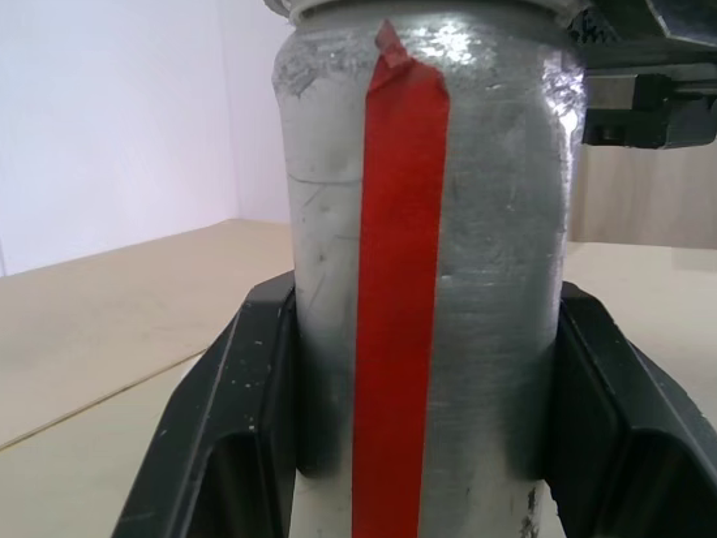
camera range to the red tape strip at pixel [398, 296] - 6.2 centimeters
d(the red tape strip at pixel [398, 296], the spot at pixel [625, 483]) - 3.5 centimeters
depth to the spot at pixel [459, 480] - 6.9 centimeters
measured distance the spot at pixel [353, 188] to the spot at pixel [459, 480] - 4.1 centimeters
measured distance the spot at pixel [425, 276] to the spot at pixel [150, 335] - 39.2 centimeters
dist the spot at pixel [297, 311] to the spot at pixel [591, 405] - 4.1 centimeters
more remote of the spot at pixel [353, 188] and the spot at pixel [150, 335] - the spot at pixel [150, 335]
the spot at pixel [425, 276] depth estimate - 6.1 centimeters
